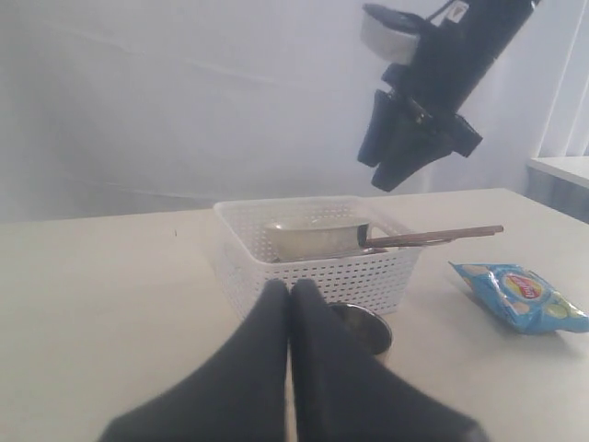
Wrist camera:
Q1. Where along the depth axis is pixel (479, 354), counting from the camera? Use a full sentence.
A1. Seen from the camera, pixel (479, 354) lies at a depth of 49.3 cm.

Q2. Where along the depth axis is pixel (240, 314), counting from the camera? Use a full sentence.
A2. Seen from the camera, pixel (240, 314) lies at a depth of 49.0 cm.

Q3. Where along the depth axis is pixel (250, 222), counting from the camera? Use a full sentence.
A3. Seen from the camera, pixel (250, 222) lies at a depth of 60.5 cm.

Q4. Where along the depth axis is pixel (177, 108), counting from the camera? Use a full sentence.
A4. Seen from the camera, pixel (177, 108) lies at a depth of 82.9 cm.

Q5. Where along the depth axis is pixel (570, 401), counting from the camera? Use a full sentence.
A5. Seen from the camera, pixel (570, 401) lies at a depth of 44.4 cm.

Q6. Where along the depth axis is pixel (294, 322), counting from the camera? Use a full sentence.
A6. Seen from the camera, pixel (294, 322) lies at a depth of 9.5 cm.

